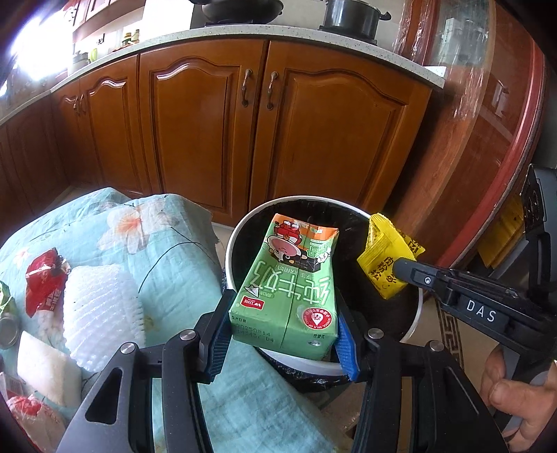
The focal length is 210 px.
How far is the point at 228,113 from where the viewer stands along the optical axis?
546 mm

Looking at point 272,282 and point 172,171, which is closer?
point 272,282

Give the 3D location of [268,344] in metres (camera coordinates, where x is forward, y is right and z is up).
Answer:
(0.094, -0.006, -0.050)

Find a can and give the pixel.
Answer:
(7, 320)

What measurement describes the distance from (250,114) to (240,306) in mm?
587

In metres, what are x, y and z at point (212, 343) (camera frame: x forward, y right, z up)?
(0.072, -0.026, -0.039)

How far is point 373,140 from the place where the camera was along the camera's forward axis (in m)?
0.53

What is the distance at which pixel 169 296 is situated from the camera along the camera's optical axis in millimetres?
174

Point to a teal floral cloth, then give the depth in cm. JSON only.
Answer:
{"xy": [174, 251], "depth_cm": 21.0}

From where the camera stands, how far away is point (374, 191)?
2.101ft

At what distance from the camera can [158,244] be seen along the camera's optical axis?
21.3 centimetres

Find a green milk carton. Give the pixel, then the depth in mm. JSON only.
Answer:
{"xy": [290, 284], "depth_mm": 108}

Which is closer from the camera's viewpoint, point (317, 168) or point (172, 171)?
point (317, 168)

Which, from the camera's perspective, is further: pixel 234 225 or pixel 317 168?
pixel 234 225

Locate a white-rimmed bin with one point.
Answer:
(229, 244)

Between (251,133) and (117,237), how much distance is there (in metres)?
0.49

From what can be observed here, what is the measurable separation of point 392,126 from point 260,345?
2.020ft

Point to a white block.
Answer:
(46, 361)

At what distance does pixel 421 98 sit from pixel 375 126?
6.61 inches

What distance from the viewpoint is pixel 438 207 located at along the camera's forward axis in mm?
484

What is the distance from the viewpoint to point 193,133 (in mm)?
605

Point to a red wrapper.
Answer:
(46, 278)

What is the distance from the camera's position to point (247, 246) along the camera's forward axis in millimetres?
222
